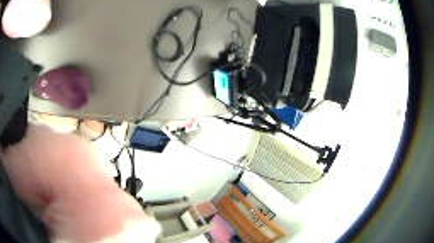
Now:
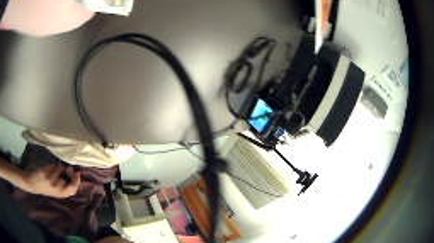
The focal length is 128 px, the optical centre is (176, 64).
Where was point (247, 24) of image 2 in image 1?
[152, 3]
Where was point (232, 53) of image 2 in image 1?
[144, 28]
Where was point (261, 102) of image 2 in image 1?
[217, 72]
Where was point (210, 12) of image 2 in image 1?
[111, 6]
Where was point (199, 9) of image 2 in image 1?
[102, 6]
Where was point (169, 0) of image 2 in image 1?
[82, 9]
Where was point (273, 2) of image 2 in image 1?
out of view
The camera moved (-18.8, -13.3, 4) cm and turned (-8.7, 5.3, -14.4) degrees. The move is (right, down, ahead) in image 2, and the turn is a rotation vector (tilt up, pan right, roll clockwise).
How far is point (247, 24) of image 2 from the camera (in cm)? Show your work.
Same point in image 1: (152, 3)
Lens distortion: too large to triangulate
Estimated depth ≈ 23.7 cm
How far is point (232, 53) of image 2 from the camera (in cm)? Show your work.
Same point in image 1: (144, 28)
Lens distortion: small
With the camera's turn undone = (144, 28) rotated by (8.7, -5.3, 14.4) degrees = (142, -4)
Disparity in x = 142 - 232 = -90 px
Pixels from centre = 142 - 176 = -34 px
Depth = (focal length · move right - pixels from centre · move ahead) / disparity = (128 · (-18.8) - (-34) · 4) / (-90) = (-2406.4 - (-136)) / (-90) = -2270.4 / (-90) = 25.2 cm
